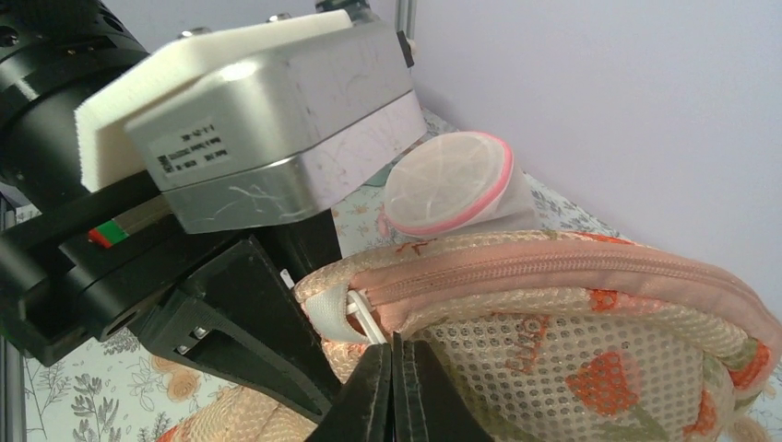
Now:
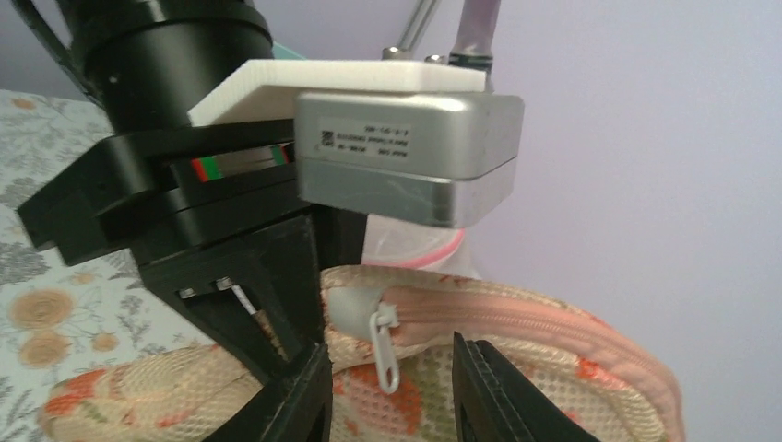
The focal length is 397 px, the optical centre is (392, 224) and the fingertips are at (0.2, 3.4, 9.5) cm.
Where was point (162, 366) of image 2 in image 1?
[215, 413]
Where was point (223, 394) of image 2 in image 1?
[272, 425]
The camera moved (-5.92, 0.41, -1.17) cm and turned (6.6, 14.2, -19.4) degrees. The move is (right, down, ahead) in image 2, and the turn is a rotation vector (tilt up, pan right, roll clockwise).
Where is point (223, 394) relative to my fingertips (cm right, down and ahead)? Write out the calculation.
Match in image 1: (272, 425)
Lens distortion: small
Corrected for the turn = (272, 425) rotated by (-6.6, -14.2, 19.4) degrees = (55, 438)
Shift in x = 55 - 223 = -168 px
Pixels from centre = 55 - 392 = -337 px
Depth = (focal length * move right - pixels from centre * move ahead) / shift = (397 * (-5.92) - (-337) * (-1.17)) / (-168) = (-2350.24 - 394.29) / (-168) = -2744.53 / (-168) = 16.3 cm
Right of the camera = (x - centre x) * depth / focal length = (223 - 392) * 16.3 / 397 = -6.9 cm
Down from the camera = (y - centre y) * depth / focal length = (394 - 224) * 16.3 / 397 = 7.0 cm
From the fingertips = (right, down, depth) - fingertips = (-6.9, 7.0, 16.3) - (0.2, 3.4, 9.5) = (-7.1, 3.6, 6.8) cm
If I closed now, would that point be between the fingertips? no
